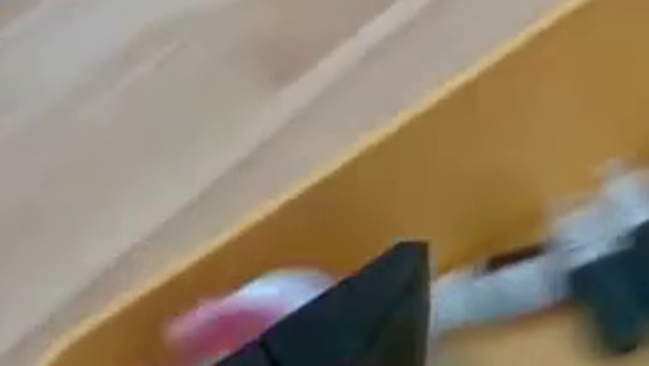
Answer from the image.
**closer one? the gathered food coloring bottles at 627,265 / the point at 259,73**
gathered food coloring bottles at 627,265

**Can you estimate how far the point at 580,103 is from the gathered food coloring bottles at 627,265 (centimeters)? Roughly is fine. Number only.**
5

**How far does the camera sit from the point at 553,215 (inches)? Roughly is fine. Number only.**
9

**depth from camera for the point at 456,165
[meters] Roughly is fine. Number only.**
0.21

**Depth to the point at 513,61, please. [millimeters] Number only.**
190

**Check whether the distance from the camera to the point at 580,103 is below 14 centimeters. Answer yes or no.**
No.

